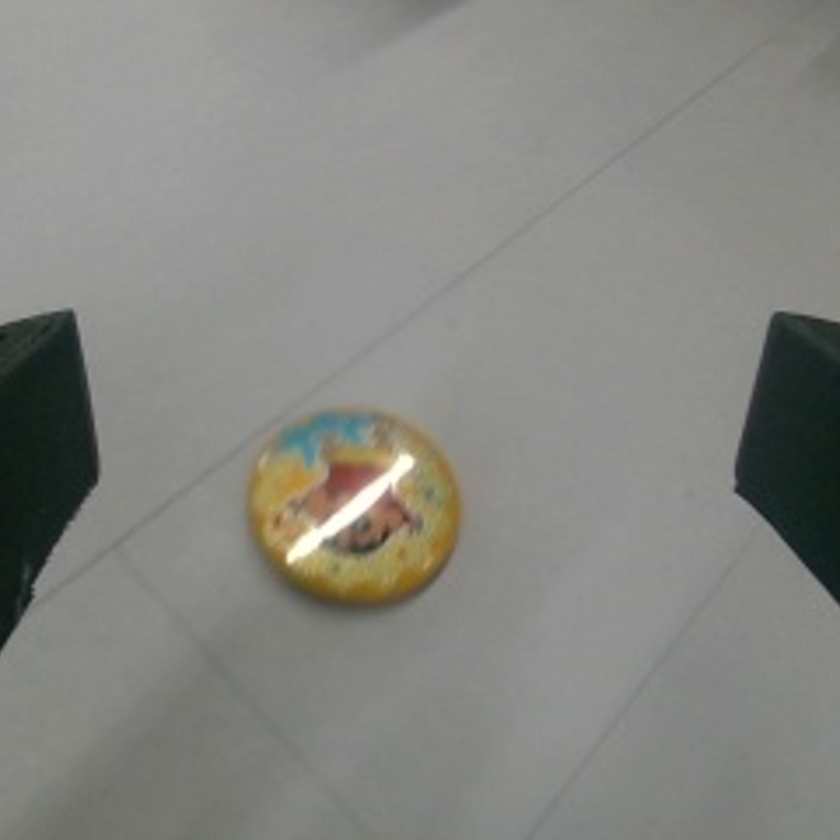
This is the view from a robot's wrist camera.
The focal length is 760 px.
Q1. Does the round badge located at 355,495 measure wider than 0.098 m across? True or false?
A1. False

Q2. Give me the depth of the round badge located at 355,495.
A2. Looks like 15.6 cm.

